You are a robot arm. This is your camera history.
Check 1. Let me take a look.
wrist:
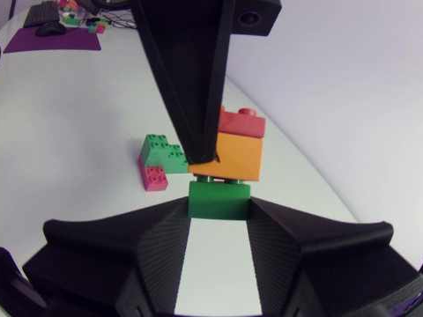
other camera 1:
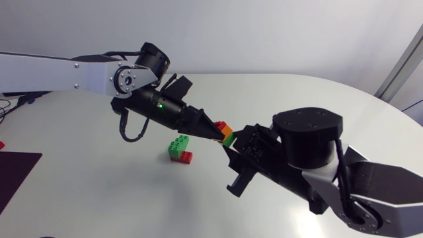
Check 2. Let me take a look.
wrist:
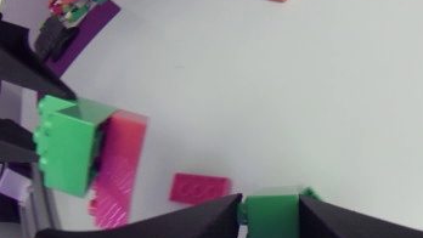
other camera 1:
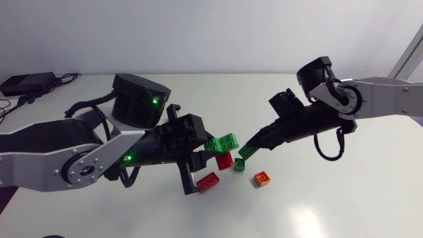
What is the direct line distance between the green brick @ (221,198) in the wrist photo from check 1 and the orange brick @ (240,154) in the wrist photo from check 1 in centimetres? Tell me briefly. Around 2.5 cm.
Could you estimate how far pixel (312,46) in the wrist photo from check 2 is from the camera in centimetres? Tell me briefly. I'd estimate 29.4 cm.
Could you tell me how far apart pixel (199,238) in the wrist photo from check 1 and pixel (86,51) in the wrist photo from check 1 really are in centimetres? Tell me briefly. Around 59.1 cm.
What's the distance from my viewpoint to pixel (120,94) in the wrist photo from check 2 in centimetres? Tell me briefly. Somewhere near 44.1 cm.
